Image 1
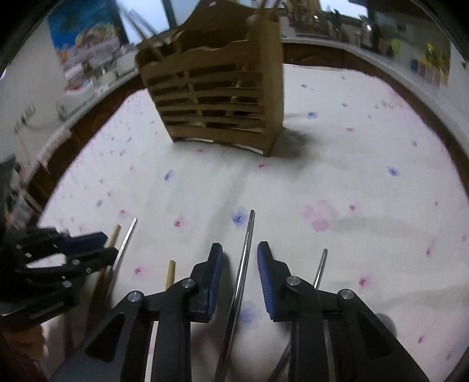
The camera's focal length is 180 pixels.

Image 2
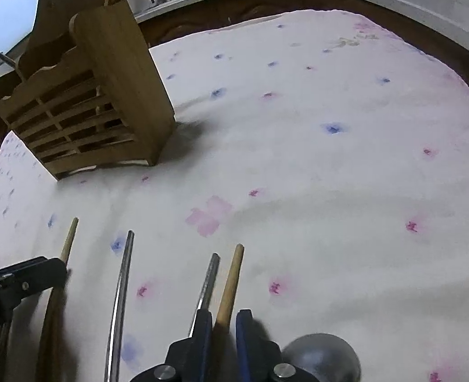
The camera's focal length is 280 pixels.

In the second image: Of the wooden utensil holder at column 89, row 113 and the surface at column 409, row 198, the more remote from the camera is the wooden utensil holder at column 89, row 113.
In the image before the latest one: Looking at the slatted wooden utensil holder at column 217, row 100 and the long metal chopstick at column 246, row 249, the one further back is the slatted wooden utensil holder.
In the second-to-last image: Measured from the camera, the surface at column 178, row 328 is 4.9 cm away.
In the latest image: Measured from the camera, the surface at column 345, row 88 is 23.5 cm away.
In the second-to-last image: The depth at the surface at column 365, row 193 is 13.6 cm.
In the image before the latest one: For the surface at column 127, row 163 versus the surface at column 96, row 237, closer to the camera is the surface at column 96, row 237.
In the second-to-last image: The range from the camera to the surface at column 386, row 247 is 10.5 cm.
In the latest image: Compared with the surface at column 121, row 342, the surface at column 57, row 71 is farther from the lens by 3.7 cm.
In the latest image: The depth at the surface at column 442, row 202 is 13.3 cm.
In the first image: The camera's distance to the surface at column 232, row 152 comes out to 19.3 cm.
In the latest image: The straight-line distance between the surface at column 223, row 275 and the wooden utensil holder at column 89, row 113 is 16.4 cm.
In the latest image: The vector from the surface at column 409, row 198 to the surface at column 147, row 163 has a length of 19.8 cm.
